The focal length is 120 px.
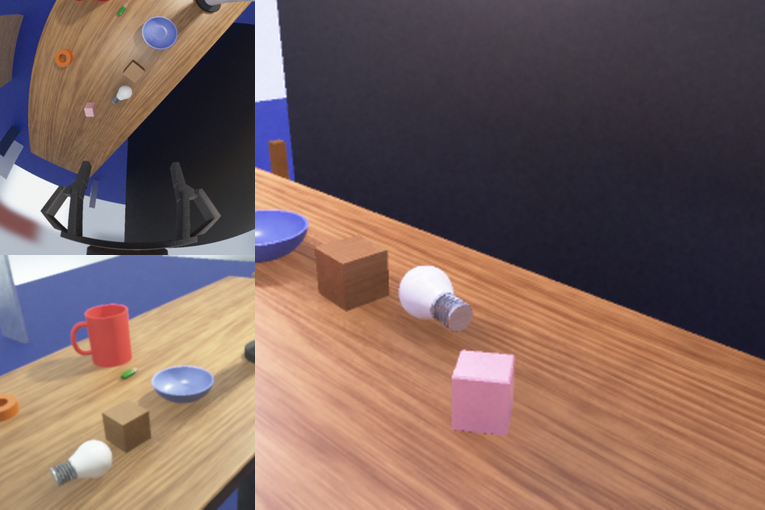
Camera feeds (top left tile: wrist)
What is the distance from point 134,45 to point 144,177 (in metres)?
0.871

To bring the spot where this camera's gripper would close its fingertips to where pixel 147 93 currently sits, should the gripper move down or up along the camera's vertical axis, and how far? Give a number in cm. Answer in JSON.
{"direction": "up", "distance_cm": 16.3}

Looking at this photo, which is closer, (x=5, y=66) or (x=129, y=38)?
(x=129, y=38)

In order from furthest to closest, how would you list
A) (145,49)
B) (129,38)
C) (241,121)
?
(241,121)
(145,49)
(129,38)

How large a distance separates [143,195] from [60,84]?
0.850 meters

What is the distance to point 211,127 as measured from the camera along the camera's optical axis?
22.33 inches

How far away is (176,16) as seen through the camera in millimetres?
246

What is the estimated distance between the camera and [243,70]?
448 mm

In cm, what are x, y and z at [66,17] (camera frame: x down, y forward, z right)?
(-34.4, 25.1, -19.8)

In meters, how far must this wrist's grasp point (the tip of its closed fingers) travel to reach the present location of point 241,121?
0.604

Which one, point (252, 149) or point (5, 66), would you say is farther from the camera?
point (5, 66)

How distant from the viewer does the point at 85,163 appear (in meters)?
0.121

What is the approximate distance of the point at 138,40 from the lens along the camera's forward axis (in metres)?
0.313

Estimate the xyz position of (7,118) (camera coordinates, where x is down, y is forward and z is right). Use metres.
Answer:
(-0.174, 1.599, -2.305)

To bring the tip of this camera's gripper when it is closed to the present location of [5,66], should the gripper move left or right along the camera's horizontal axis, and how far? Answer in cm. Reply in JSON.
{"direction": "left", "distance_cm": 149.5}

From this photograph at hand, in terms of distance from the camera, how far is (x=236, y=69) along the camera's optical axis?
19.51 inches

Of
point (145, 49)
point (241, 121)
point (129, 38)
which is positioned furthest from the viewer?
point (241, 121)

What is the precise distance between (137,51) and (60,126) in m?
0.487

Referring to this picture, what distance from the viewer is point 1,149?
1.352 meters

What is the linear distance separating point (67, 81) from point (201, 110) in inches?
29.28

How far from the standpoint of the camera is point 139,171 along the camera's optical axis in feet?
3.276

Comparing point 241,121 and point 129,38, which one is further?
point 241,121

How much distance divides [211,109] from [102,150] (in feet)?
2.195

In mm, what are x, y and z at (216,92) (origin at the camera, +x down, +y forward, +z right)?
(-218, 610, 546)

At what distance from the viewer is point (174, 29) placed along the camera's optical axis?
0.849ft

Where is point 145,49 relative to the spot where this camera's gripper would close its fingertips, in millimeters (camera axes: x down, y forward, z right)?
(-281, 206, 53)

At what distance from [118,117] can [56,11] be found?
18.75 inches
